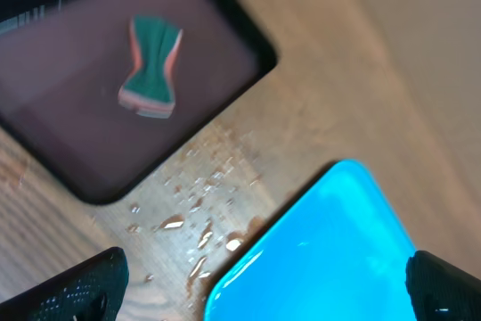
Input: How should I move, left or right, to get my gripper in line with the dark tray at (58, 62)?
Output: Left!
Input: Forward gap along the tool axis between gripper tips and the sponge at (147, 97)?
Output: That'd be 0.209 meters.
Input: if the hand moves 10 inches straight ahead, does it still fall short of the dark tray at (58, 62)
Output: No.
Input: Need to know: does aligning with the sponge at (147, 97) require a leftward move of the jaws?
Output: Yes.
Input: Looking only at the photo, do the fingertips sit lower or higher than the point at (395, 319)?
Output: The fingertips are higher in the photo.
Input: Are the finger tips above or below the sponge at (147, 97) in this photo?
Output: In the photo, the finger tips are below the sponge at (147, 97).
